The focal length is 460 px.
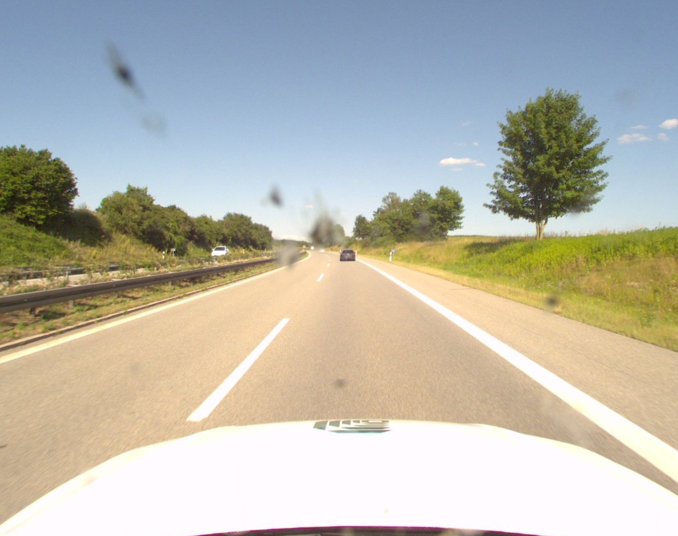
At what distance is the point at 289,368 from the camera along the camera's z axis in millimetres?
6152

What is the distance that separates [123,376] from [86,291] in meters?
5.82

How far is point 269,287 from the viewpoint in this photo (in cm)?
1929

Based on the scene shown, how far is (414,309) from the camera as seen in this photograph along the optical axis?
1163 centimetres

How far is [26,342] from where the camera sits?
8.04m

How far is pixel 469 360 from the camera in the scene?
20.6 feet

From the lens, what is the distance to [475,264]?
3211cm

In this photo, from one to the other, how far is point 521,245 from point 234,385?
89.2 feet

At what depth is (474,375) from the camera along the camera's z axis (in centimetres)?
561

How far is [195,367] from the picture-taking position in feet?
20.6

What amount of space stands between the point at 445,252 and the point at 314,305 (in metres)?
34.2

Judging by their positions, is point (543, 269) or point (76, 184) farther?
point (76, 184)

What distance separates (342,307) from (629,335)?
6.65m

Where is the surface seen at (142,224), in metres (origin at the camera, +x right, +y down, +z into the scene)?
(-23.87, -5.34, 56.58)

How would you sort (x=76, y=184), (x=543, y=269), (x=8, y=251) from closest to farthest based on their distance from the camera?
(x=543, y=269) < (x=8, y=251) < (x=76, y=184)

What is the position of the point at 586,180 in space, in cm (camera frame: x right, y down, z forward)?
(1645, -571, 3025)

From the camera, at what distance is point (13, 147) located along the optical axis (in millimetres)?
40675

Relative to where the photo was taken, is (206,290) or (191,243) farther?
(191,243)

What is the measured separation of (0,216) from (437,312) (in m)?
39.9

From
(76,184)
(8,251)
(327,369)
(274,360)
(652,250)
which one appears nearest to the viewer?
(327,369)

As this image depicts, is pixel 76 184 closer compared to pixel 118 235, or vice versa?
pixel 76 184

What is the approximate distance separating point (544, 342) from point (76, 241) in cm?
4541

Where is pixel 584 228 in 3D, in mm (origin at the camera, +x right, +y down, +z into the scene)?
(13951, -2218, 26055)
